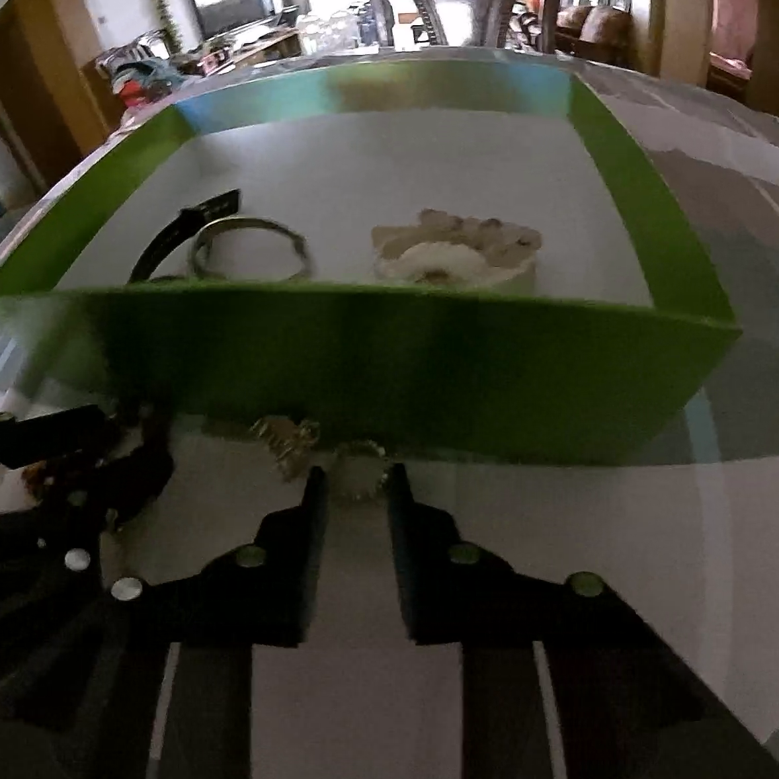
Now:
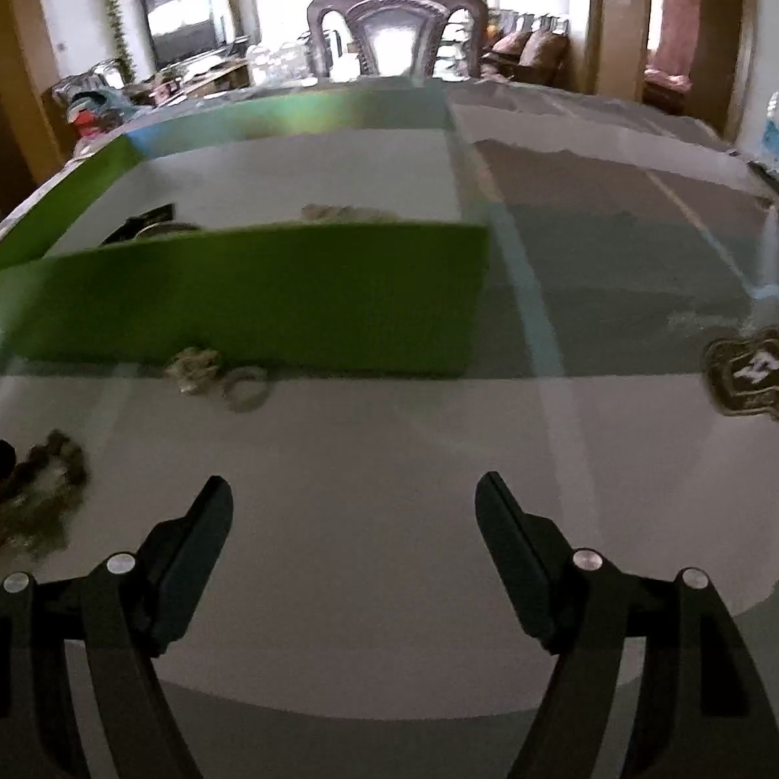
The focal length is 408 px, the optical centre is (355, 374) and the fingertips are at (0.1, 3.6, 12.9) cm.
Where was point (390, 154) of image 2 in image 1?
[500, 144]
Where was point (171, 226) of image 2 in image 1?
[237, 222]
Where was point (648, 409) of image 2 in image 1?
out of view
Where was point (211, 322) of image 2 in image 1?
[309, 380]
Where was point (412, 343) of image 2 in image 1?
[584, 436]
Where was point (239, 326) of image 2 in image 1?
[346, 389]
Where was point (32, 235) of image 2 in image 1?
[64, 229]
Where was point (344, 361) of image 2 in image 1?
[491, 447]
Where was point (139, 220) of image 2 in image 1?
[195, 212]
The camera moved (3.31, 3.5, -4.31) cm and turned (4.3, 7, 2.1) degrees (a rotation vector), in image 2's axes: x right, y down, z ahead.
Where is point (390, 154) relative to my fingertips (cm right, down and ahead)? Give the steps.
Match in image 1: (500, 144)
Lens distortion: too large to triangulate
Depth ~ 26.7 cm
Right of the camera ~ 2.5 cm
Down from the camera ~ -16.1 cm
From the fingertips = (right, down, depth) - fingertips = (2.5, -16.1, 26.7) - (0.1, 3.6, 12.9) = (2.4, -19.7, 13.8) cm
Is that point where the fingertips would close? no
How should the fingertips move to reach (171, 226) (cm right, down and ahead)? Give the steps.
Match in image 1: (237, 222)
Lens distortion: too large to triangulate
Depth ~ 23.7 cm
Right of the camera ~ -12.2 cm
Down from the camera ~ -9.8 cm
From the fingertips = (right, down, depth) - fingertips = (-12.2, -9.8, 23.7) - (0.1, 3.6, 12.9) = (-12.3, -13.4, 10.8) cm
Is that point where the fingertips would close? no
